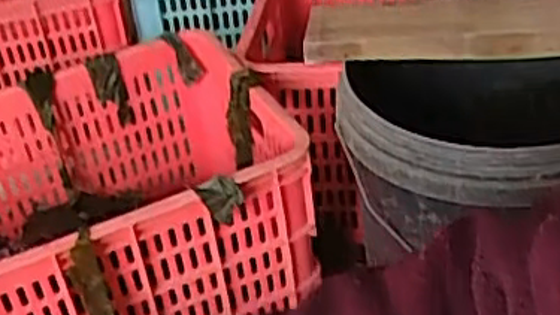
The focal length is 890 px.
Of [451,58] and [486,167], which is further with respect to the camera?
[451,58]

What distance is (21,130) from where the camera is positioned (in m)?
1.223

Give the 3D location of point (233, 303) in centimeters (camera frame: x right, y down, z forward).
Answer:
(-5.6, 17.7, 106.8)

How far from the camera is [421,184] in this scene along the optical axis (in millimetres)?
830

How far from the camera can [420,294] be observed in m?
0.324

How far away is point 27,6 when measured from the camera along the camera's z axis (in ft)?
4.918

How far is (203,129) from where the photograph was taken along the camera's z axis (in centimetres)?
137.1

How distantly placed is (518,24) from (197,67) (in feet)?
1.700

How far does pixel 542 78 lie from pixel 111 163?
0.643m

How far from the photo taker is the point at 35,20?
1522mm

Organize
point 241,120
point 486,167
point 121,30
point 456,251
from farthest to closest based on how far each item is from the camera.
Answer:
1. point 121,30
2. point 241,120
3. point 486,167
4. point 456,251

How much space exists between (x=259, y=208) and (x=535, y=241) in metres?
0.712

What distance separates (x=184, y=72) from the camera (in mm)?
1302

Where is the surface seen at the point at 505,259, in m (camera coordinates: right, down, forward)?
(0.083, 0.037, 0.324)

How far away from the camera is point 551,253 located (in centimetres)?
30.3

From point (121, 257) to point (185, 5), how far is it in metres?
0.788

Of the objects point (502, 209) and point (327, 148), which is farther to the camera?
point (327, 148)

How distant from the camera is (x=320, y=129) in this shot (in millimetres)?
1259

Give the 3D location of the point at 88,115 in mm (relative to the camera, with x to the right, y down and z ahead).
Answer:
(-269, -58, 1267)

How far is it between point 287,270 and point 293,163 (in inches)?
6.45

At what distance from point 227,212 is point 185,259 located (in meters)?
0.075

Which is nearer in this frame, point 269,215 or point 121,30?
point 269,215

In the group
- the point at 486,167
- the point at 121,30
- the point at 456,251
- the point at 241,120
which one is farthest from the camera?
the point at 121,30
